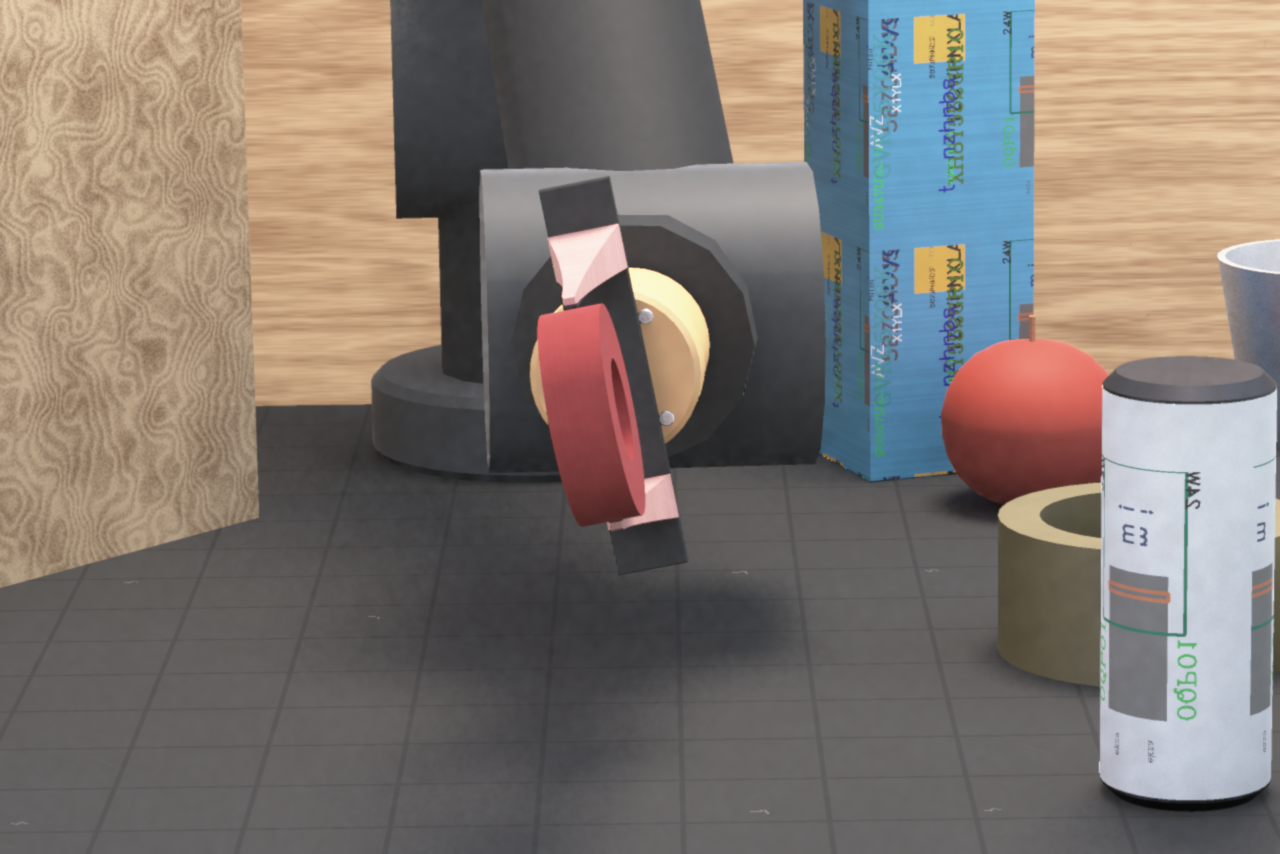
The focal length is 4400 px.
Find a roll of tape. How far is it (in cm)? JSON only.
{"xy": [591, 415], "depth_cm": 131.6}
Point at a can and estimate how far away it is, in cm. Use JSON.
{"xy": [1187, 582], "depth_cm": 133.6}
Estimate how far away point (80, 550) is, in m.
1.681
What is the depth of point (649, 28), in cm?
161.4
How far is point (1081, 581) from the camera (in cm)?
149.1
